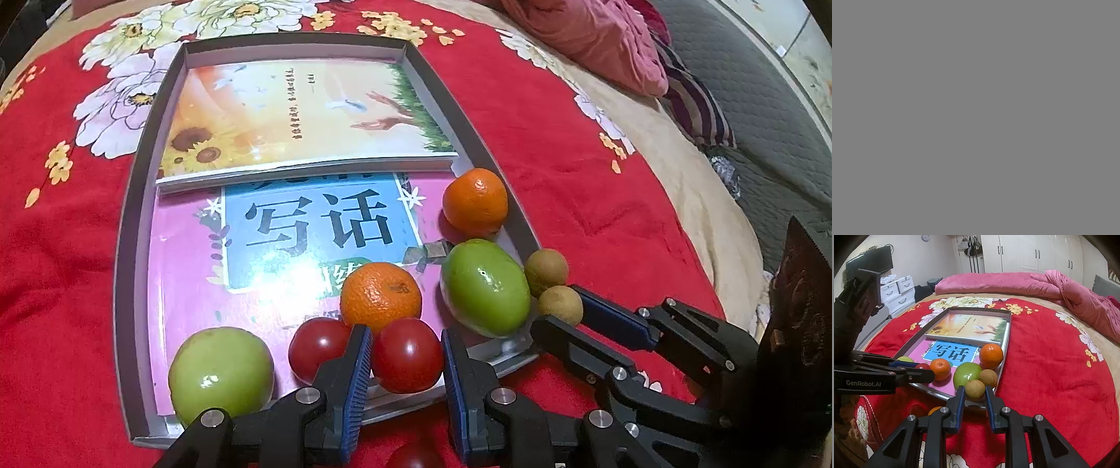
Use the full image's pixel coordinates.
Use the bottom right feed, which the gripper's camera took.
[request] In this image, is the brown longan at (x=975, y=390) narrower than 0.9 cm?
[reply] no
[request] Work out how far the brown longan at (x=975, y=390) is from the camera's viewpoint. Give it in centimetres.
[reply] Maybe 11.0 cm.
